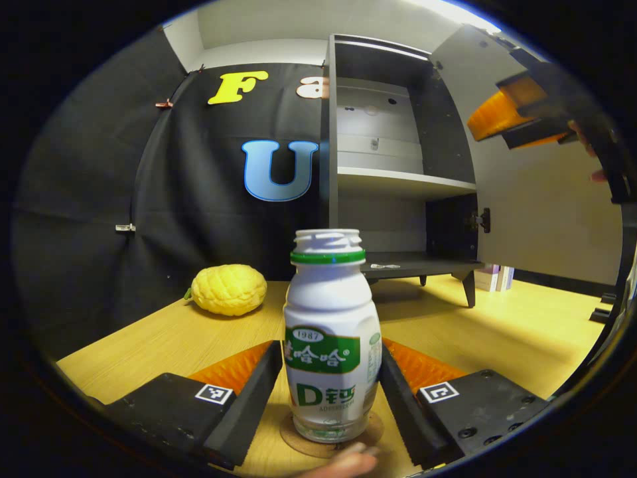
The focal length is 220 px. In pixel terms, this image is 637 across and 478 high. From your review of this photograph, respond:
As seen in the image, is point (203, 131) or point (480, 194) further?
point (203, 131)

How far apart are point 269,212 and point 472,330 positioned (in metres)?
0.782

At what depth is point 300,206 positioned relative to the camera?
816mm

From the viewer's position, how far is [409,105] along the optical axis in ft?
2.148

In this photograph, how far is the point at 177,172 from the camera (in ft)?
2.366

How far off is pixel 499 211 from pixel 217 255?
92.3cm

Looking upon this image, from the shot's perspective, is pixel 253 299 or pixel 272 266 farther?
pixel 272 266

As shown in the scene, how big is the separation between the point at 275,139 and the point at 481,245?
2.793ft

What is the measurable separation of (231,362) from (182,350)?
271mm

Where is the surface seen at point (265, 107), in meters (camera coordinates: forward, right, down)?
(0.788, -0.248, -0.693)

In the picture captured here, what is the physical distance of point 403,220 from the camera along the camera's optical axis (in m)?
0.650

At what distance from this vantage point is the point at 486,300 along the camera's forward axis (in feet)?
1.491

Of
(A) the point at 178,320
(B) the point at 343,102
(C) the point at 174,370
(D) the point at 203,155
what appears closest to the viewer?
(C) the point at 174,370

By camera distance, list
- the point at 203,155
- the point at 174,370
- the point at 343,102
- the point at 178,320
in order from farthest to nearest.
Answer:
the point at 203,155 → the point at 343,102 → the point at 178,320 → the point at 174,370

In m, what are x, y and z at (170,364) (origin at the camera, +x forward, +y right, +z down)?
(0.209, -0.230, 0.216)

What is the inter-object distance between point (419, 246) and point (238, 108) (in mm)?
1019

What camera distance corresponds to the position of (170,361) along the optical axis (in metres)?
0.219

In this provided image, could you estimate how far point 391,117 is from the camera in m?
0.655

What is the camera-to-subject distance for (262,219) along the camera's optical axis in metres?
0.803

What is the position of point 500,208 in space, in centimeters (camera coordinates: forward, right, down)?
(32.1, 38.1, -7.4)

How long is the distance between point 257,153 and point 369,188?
0.545 meters

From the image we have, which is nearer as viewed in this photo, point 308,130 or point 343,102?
point 343,102

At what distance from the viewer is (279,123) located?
31.46 inches
